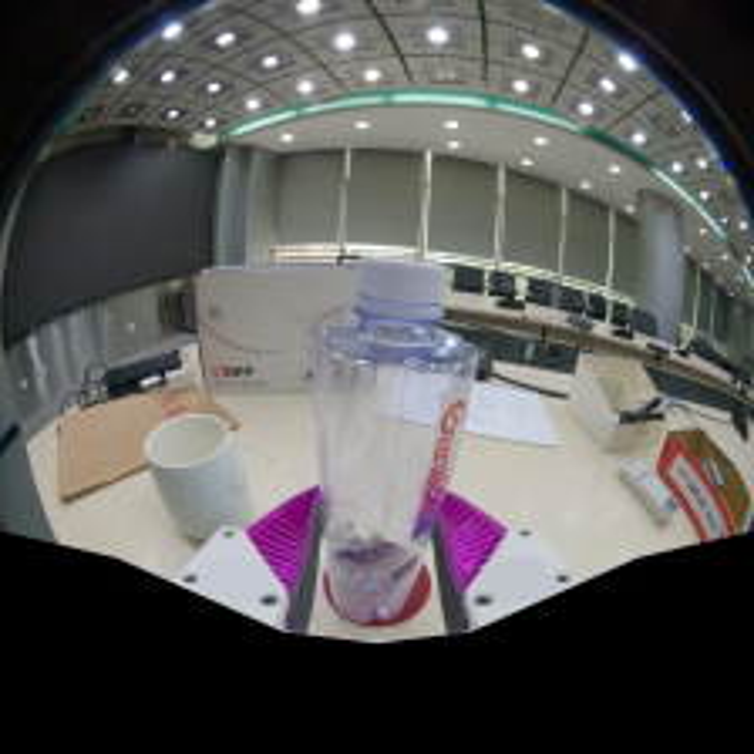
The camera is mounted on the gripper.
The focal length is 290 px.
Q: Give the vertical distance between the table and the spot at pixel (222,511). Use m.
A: 0.047 m
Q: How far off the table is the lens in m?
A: 0.238 m
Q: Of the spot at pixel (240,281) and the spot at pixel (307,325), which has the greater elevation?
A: the spot at pixel (240,281)
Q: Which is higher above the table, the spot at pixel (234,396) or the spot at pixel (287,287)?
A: the spot at pixel (287,287)
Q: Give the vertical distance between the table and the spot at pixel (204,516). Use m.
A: 0.048 m
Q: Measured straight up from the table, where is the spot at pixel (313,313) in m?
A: 0.144 m
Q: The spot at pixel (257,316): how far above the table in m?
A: 0.141 m
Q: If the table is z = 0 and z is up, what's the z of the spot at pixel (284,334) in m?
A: 0.110 m
